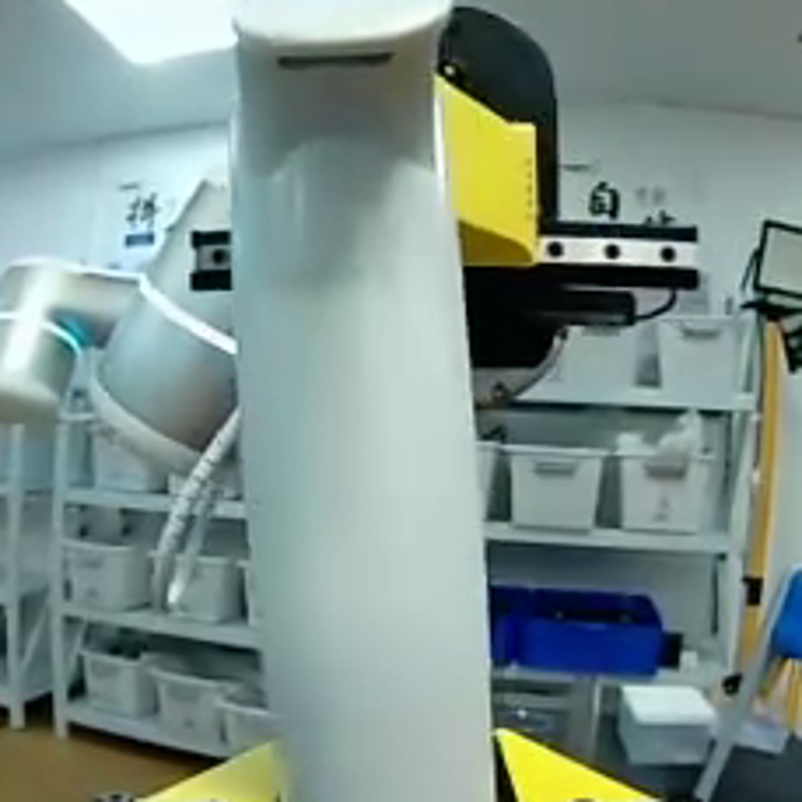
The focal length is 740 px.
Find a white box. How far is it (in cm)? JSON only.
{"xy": [555, 481], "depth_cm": 206.2}
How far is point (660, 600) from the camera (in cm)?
257.8
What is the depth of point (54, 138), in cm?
314.5
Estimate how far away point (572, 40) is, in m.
2.26
